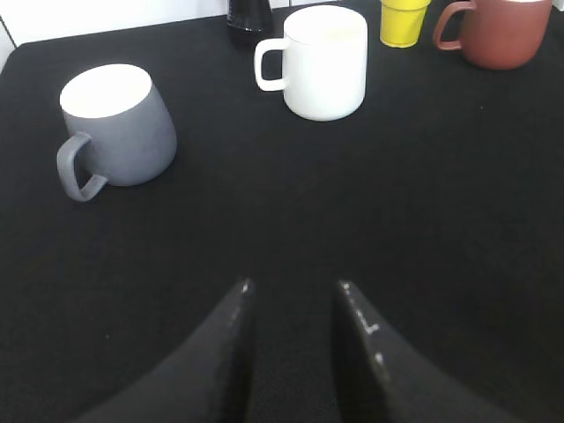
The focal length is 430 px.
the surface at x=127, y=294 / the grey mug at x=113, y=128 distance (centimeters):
13.4
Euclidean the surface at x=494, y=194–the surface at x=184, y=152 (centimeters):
28.9
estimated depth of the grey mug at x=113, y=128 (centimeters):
35.5
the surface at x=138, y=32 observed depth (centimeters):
61.5
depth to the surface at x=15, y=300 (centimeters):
32.8
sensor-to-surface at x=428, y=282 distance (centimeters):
31.9
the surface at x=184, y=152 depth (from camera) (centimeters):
43.4
